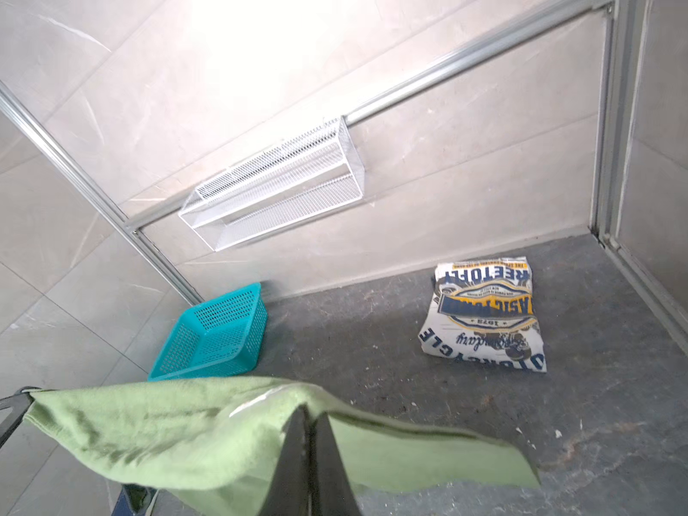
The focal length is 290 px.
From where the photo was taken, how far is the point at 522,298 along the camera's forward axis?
1.907ft

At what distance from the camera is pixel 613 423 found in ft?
1.476

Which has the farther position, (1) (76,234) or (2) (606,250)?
(1) (76,234)

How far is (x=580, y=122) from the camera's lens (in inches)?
22.38

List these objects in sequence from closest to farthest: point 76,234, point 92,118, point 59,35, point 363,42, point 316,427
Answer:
point 316,427
point 363,42
point 59,35
point 92,118
point 76,234

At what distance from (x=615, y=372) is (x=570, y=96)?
427mm

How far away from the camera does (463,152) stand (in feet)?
2.033

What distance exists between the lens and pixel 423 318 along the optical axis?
68.8 cm

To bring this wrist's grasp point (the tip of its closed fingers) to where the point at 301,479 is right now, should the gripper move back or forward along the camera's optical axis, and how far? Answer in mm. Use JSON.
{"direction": "back", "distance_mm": 30}

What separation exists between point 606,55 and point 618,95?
0.064 m

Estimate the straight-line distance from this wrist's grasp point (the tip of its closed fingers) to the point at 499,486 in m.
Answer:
0.486

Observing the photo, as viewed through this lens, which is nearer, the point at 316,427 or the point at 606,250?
the point at 316,427

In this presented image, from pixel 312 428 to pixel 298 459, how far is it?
12 millimetres

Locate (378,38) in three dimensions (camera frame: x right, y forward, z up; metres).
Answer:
(0.055, 0.505, 0.353)

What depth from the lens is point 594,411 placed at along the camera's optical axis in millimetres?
466

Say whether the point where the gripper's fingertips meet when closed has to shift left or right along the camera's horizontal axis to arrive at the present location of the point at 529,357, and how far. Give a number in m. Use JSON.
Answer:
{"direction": "right", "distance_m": 0.314}

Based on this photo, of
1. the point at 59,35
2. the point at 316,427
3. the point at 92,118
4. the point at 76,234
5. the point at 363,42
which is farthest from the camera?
the point at 76,234

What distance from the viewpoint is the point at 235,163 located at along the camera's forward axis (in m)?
0.690

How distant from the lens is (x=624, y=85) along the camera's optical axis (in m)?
0.514

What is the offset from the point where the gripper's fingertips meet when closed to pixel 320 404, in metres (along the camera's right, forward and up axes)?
(0.003, 0.004, 0.004)

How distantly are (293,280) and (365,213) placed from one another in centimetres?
33.5

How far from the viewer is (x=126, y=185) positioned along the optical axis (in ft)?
2.581

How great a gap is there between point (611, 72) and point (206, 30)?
69.6 centimetres

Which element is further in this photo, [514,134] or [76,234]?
[76,234]

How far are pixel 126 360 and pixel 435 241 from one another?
0.934m

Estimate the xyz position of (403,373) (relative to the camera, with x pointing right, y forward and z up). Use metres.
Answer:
(0.118, 0.614, -0.222)

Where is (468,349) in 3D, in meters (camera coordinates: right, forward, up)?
(0.222, 0.554, -0.156)
